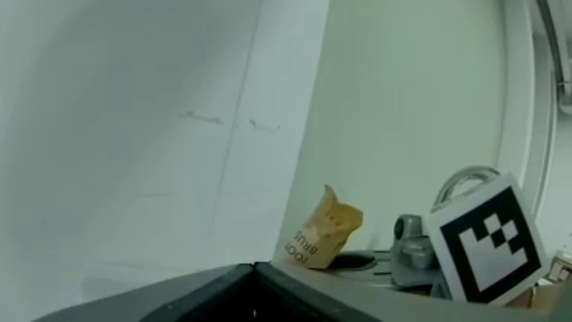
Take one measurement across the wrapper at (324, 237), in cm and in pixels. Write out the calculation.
True size: about 3.1 cm
Edge pixels: (305, 223), (341, 249)
Size in pixels = sqrt((341 - 305)^2 + (249 - 223)^2) = 44 px
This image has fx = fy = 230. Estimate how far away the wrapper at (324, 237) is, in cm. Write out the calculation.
Depth = focal length * true size / size in pixels = 230 * 3.1 / 44 = 16.2 cm
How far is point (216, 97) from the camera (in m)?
0.252
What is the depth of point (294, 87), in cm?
28.1
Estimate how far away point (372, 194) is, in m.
0.555
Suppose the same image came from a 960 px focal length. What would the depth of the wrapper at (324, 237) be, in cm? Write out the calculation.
Depth = focal length * true size / size in pixels = 960 * 3.1 / 44 = 67.6 cm
